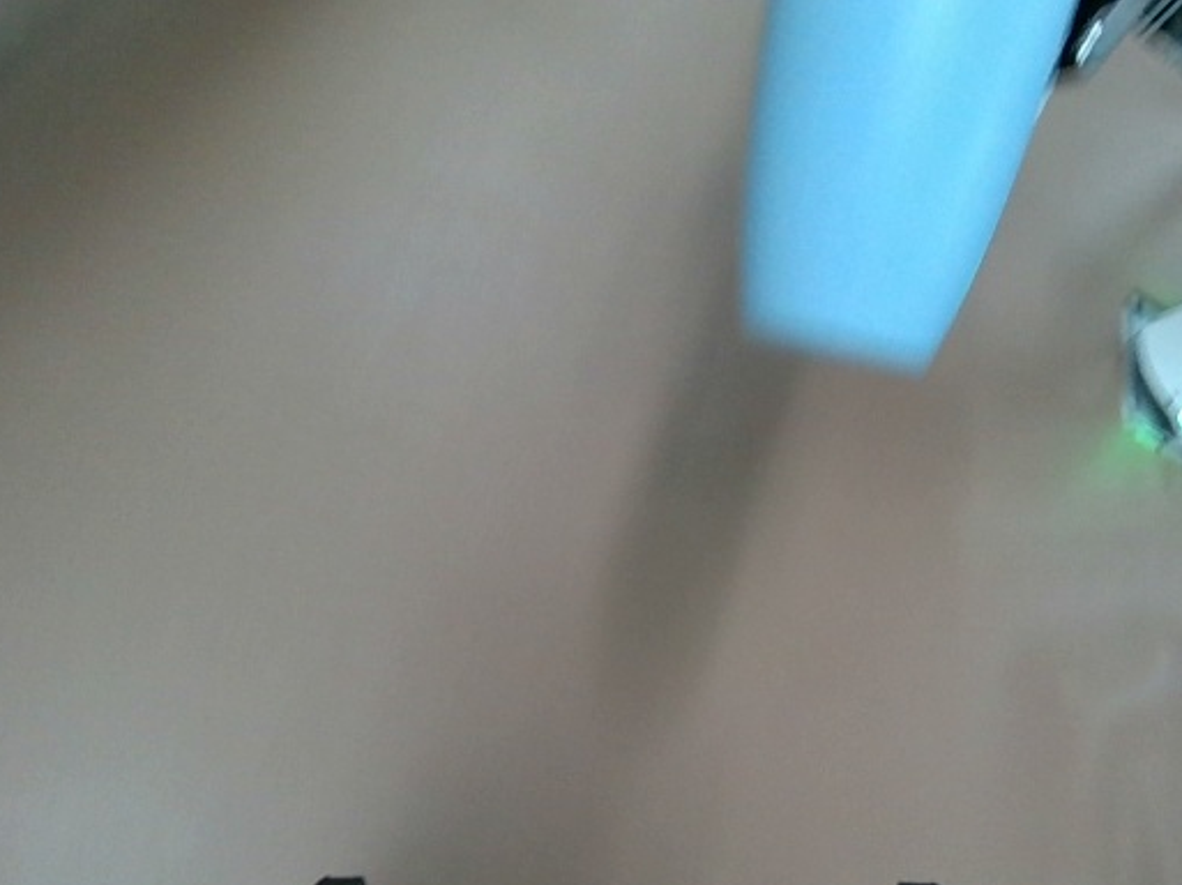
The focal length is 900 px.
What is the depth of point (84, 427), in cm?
46.0
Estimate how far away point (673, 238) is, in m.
0.699
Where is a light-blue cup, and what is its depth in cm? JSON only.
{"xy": [897, 102], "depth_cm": 28.6}
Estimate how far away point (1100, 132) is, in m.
1.097
